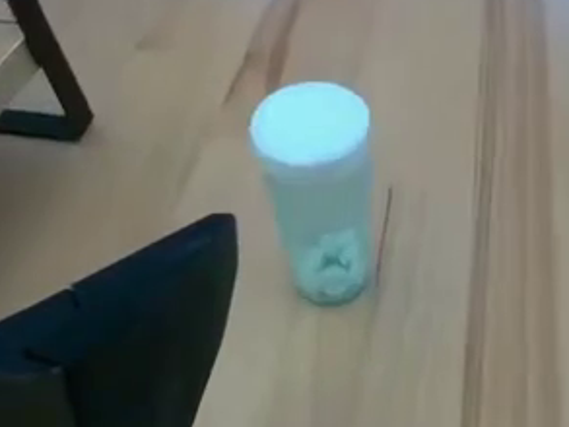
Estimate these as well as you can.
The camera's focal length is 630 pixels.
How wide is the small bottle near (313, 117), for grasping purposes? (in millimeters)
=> 24 millimeters wide.
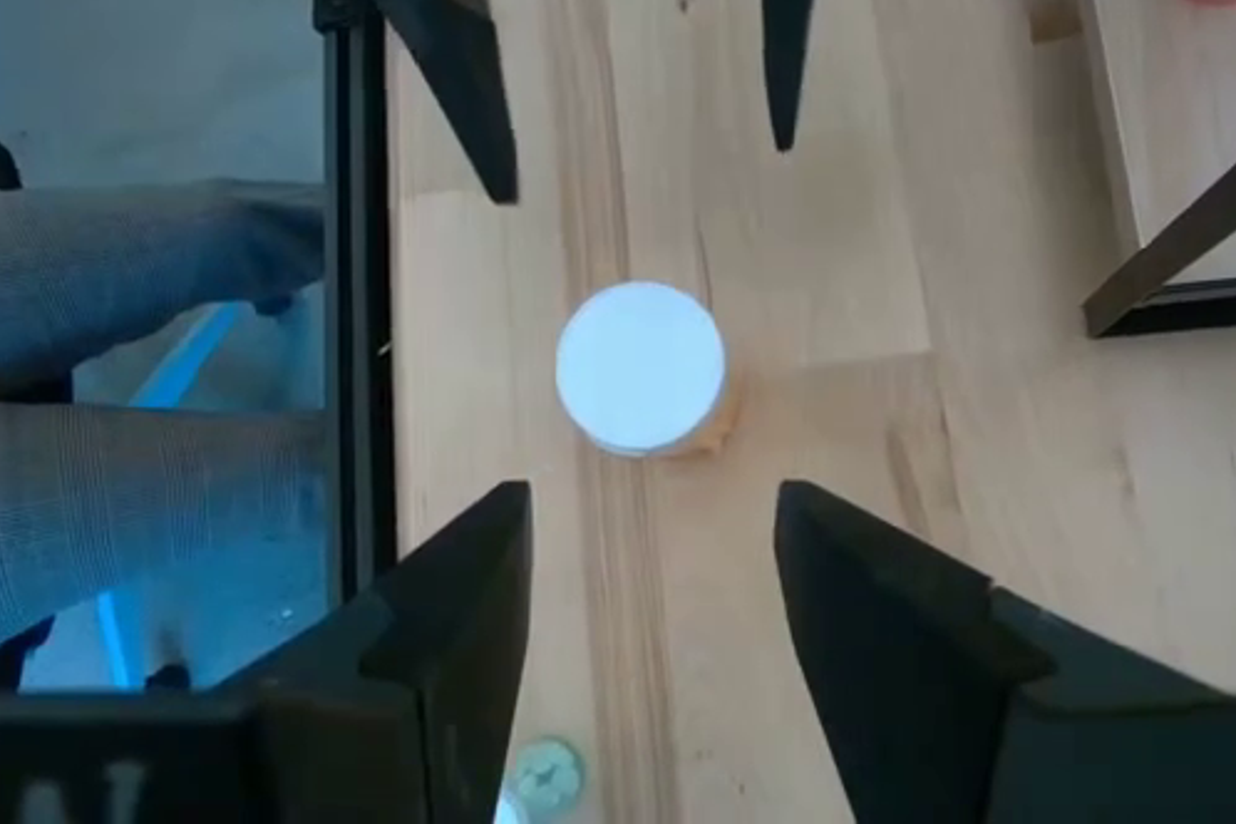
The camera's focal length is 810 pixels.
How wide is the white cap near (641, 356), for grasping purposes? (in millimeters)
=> 45 millimeters wide.
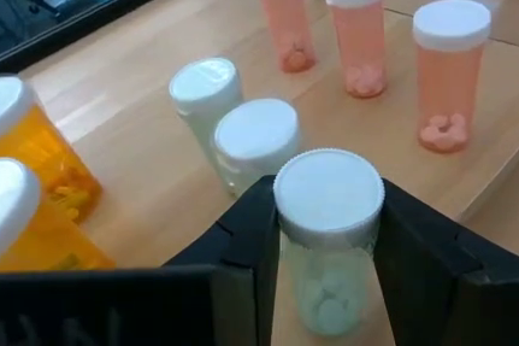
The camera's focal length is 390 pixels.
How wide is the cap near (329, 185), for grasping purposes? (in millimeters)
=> 25 millimeters wide.
